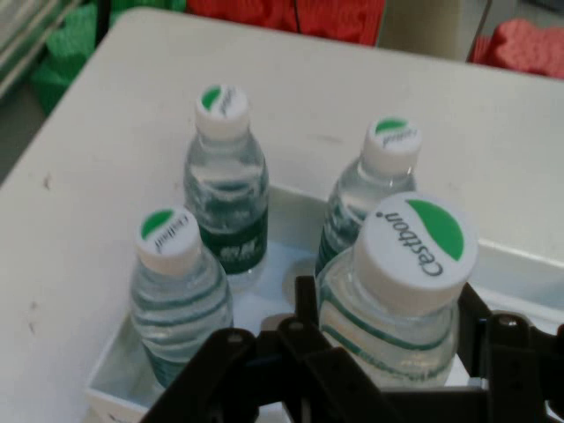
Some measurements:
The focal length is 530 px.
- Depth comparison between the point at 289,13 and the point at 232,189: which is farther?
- the point at 289,13
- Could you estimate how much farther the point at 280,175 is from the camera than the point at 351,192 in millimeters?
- 202 mm
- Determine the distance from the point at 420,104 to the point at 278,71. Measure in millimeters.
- 169 mm
